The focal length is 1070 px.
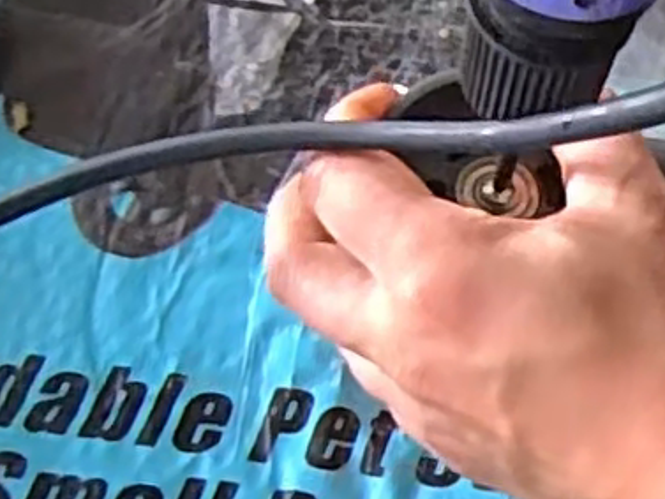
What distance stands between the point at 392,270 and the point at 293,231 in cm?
4.4

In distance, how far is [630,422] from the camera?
21.5cm

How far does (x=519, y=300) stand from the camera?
0.221 meters

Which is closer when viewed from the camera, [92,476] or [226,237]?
[92,476]

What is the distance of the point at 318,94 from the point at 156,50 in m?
0.054

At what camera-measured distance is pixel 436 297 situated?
22.7cm

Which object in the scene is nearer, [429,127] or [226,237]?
[429,127]

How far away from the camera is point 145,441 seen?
0.294 metres

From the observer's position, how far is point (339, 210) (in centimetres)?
24.3

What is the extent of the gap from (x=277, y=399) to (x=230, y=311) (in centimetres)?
3.0

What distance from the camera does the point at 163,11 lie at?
1.189ft

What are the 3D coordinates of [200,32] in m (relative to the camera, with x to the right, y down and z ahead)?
(-0.041, -0.070, 0.359)

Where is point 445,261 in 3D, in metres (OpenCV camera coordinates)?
(0.024, 0.003, 0.227)

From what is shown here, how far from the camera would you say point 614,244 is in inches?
8.93

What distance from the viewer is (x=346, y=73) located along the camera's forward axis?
350 millimetres

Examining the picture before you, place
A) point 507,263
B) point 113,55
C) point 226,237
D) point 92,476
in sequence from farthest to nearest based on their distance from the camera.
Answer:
point 113,55 > point 226,237 > point 92,476 > point 507,263

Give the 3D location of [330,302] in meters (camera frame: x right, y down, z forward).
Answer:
(0.000, 0.012, 0.254)

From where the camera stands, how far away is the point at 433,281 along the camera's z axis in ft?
0.744

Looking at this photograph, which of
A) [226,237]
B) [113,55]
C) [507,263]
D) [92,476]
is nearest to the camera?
[507,263]

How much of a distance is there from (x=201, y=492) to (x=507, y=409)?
0.096m

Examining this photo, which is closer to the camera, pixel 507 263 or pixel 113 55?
pixel 507 263
